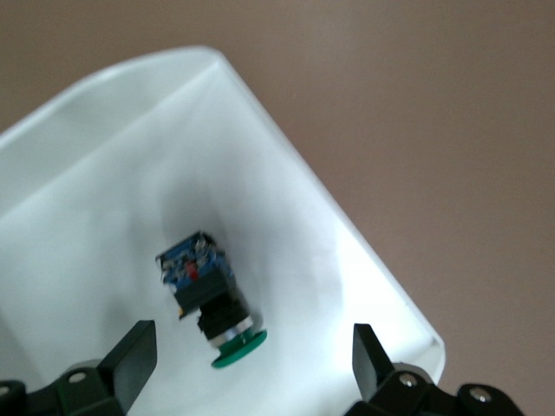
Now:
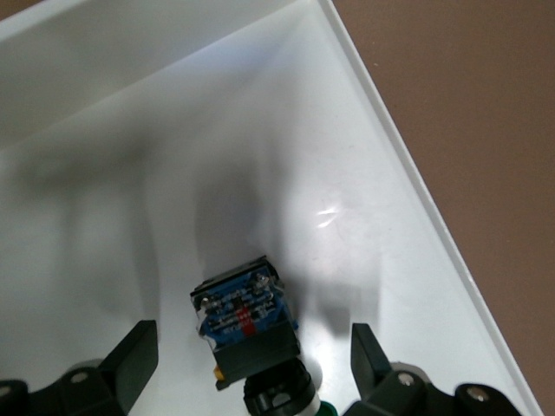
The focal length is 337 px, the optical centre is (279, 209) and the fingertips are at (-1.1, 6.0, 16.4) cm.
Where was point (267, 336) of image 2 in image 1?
[206, 278]
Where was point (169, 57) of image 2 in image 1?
[127, 119]
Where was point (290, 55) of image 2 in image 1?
[209, 105]
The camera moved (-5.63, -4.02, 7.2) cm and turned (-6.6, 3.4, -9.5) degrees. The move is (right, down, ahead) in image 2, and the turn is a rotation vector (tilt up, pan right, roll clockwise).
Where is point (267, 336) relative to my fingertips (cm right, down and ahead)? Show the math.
Match in image 1: (206, 278)
Lens distortion: small
With the camera's turn undone = (206, 278) rotated by (6.6, -3.4, 9.5) degrees = (179, 225)
Shift in y = 225 − 336 = -111 px
Pixels from centre = 225 − 209 = 16 px
Depth = (focal length × move down − pixels from centre × move ahead) / shift = (337 × (-4.02) − 16 × 7.2) / (-111) = (-1354.74 − 115.2) / (-111) = -1469.94 / (-111) = 13.2 cm
Right of the camera = (x − centre x) × depth / focal length = (267 − 279) × 13.2 / 337 = -0.5 cm
Down from the camera = (y − centre y) × depth / focal length = (336 − 209) × 13.2 / 337 = 5.0 cm
Offset = (right, down, depth) − fingertips = (-0.5, 5.0, 13.2) − (-1.1, 6.0, 16.4) = (0.6, -1.0, -3.2) cm
Is that point where the fingertips would close? maybe
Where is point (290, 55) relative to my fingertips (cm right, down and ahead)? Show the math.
Match in image 1: (209, 105)
Lens distortion: small
With the camera's turn undone = (209, 105) rotated by (6.6, -3.4, 9.5) degrees = (207, 46)
Shift in x = 207 − 290 = -83 px
Pixels from centre = 207 − 279 = -72 px
Depth = (focal length × move right − pixels from centre × move ahead) / shift = (337 × (-5.63) − (-72) × 7.2) / (-83) = (-1897.31 − (-518.4)) / (-83) = -1378.91 / (-83) = 16.6 cm
Right of the camera = (x − centre x) × depth / focal length = (290 − 279) × 16.6 / 337 = 0.5 cm
Down from the camera = (y − centre y) × depth / focal length = (55 − 209) × 16.6 / 337 = -7.6 cm
Offset = (right, down, depth) − fingertips = (0.5, -7.6, 16.6) − (-1.1, 6.0, 16.4) = (1.6, -13.6, 0.2) cm
Is that point where the fingertips would close? no
